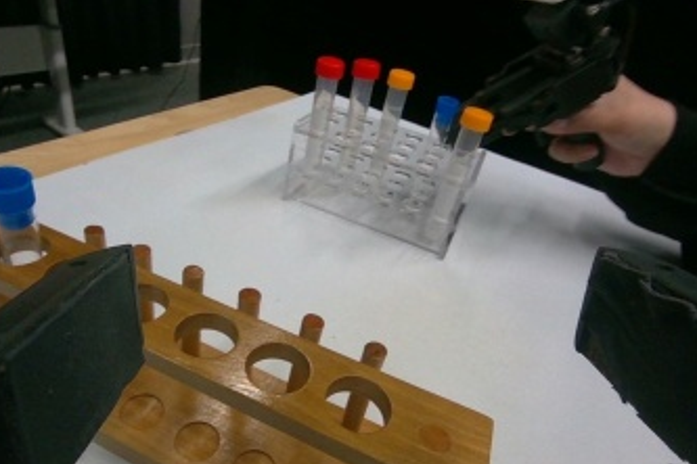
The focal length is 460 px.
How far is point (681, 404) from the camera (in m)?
0.067
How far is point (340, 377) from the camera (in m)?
0.161
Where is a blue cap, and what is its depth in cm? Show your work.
Location: (7, 180)
Opposite edges: (4, 166), (11, 226)
Apparent size = sqrt((11 - 4)^2 + (226 - 166)^2) = 60 px
Actual size: about 2.2 cm
Distance = focal length * actual size / apparent size = 460 * 2.2 / 60 = 16.9 cm
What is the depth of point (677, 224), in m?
0.408
